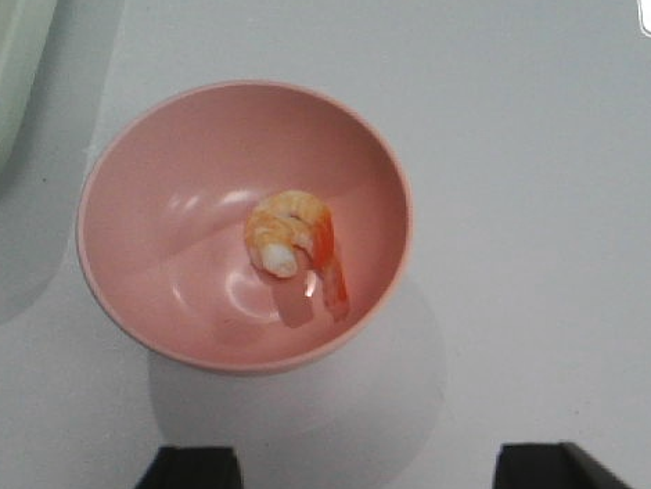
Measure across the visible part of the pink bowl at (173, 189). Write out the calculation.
True size: about 13.2 cm
Opposite edges: (78, 227), (410, 227)
Size in pixels = 410 - 78 = 332 px
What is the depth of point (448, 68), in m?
0.387
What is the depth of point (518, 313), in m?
0.331
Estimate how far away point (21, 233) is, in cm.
33.6
